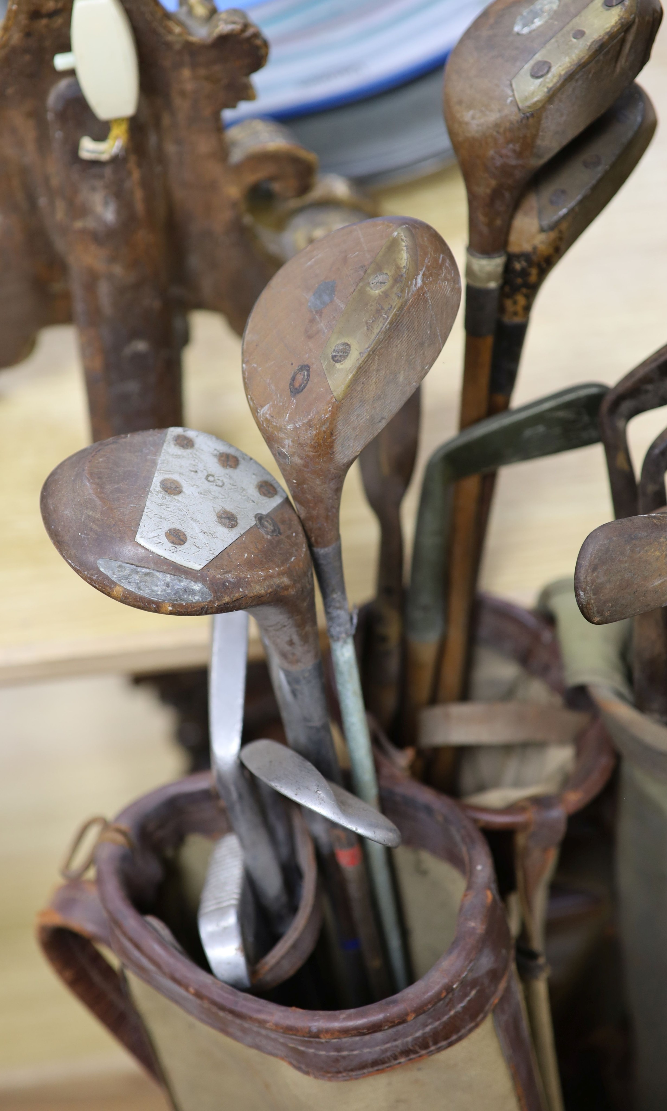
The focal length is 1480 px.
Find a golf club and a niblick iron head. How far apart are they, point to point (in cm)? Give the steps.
Golf club: pixel (337, 406), depth ≈ 61.9 cm
Niblick iron head: pixel (316, 791), depth ≈ 65.1 cm
Difference in the image plane ≈ 16.6 cm
Depth difference = 65.1 - 61.9 = 3.2 cm
Straight-line distance = √(difference in the image plane² + depth difference²) = √(16.6² + 3.2²) = 16.9 cm
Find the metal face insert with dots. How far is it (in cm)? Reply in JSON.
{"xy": [204, 499], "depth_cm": 62.2}
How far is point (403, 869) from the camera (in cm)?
79.5
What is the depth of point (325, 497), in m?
0.65
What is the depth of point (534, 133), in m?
0.68
